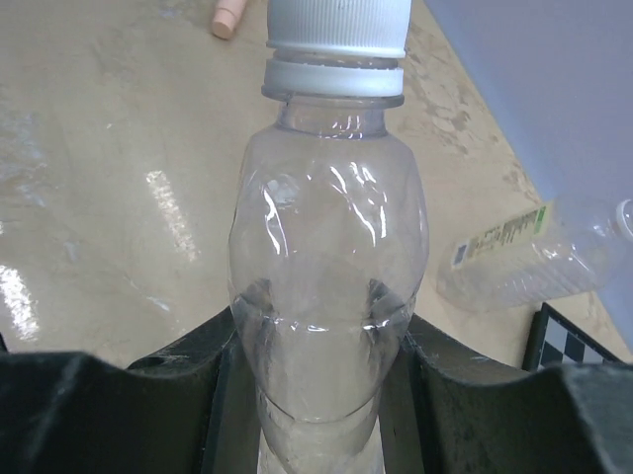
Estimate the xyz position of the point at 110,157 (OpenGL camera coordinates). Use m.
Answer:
(-0.216, 0.087, -0.390)

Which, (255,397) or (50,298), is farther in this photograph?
(50,298)

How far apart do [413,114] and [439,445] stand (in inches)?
22.56

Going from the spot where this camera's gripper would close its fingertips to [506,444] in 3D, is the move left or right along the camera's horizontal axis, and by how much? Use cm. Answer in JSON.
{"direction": "right", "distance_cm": 2.1}

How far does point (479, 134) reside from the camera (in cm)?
61.9

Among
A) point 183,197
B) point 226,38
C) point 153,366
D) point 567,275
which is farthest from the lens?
point 226,38

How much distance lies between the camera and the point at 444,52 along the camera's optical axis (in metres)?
0.652

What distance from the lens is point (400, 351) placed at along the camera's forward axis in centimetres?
8.8

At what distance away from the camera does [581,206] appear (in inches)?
13.95

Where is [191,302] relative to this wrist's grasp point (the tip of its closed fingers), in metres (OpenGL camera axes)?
(-0.128, -0.040, -0.228)

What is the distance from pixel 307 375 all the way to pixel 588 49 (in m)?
0.654

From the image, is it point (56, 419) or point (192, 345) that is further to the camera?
point (192, 345)

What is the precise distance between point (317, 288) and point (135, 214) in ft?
1.166

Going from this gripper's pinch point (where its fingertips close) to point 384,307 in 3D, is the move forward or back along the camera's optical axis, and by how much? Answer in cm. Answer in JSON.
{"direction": "back", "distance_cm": 6.5}

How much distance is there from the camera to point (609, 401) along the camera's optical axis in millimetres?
32

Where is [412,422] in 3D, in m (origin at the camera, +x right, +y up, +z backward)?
(0.016, -0.032, -0.070)

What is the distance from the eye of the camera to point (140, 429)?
0.151 feet

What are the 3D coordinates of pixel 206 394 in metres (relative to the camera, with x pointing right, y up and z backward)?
(-0.019, -0.024, -0.062)

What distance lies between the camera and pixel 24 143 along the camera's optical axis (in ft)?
1.193

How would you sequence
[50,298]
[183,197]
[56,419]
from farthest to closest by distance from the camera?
[183,197] → [50,298] → [56,419]

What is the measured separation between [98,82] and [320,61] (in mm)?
432

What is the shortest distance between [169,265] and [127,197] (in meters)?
0.080

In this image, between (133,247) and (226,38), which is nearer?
(133,247)

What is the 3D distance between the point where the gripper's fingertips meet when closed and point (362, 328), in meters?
0.066

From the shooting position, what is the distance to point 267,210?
85mm

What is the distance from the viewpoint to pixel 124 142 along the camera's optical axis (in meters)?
0.400

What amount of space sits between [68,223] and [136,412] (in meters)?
0.381
